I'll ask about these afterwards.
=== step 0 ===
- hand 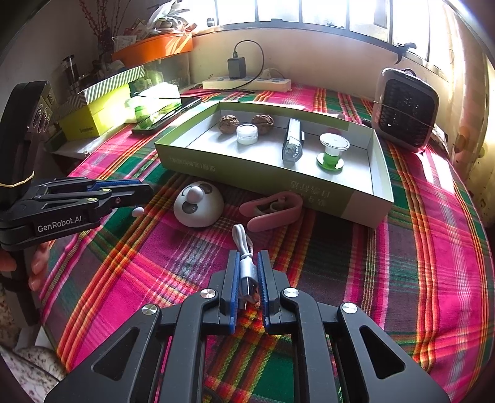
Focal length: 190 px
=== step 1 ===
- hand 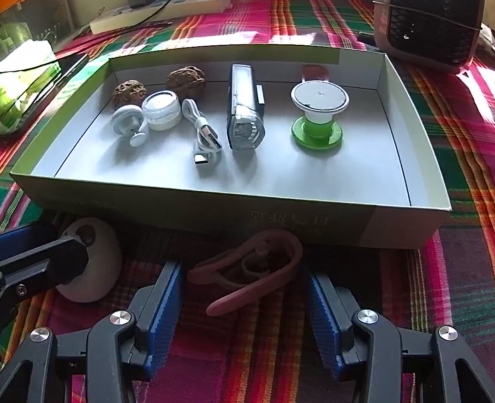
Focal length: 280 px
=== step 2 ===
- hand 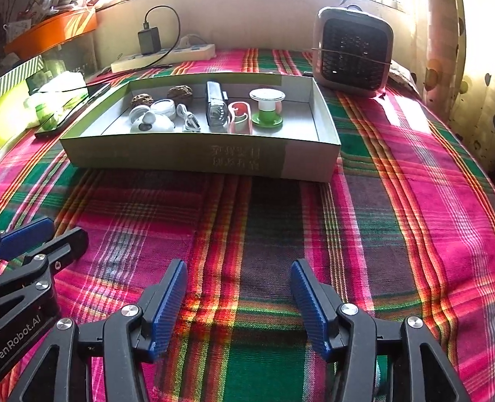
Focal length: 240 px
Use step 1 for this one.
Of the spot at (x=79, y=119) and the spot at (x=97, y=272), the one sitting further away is the spot at (x=79, y=119).
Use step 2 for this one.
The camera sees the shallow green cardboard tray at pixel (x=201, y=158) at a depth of 16.7 cm.
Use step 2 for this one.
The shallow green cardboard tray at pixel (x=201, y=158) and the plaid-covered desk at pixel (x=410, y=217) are 16.8 cm apart.
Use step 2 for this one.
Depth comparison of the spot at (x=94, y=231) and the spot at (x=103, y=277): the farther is the spot at (x=94, y=231).
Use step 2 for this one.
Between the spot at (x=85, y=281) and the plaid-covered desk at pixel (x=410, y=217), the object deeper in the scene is the plaid-covered desk at pixel (x=410, y=217).
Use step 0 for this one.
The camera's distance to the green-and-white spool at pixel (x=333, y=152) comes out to 18.4 cm.
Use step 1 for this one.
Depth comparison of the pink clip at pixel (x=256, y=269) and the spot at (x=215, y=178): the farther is the spot at (x=215, y=178).
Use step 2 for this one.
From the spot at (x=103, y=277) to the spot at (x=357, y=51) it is 37.7 cm.
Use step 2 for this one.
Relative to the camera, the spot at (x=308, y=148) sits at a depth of 15.1 cm.
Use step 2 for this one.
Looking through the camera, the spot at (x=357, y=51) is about 25.2 cm away.
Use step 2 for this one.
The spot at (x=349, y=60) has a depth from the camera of 26.7 cm.
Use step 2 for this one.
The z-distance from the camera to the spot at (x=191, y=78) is 25.6 cm.
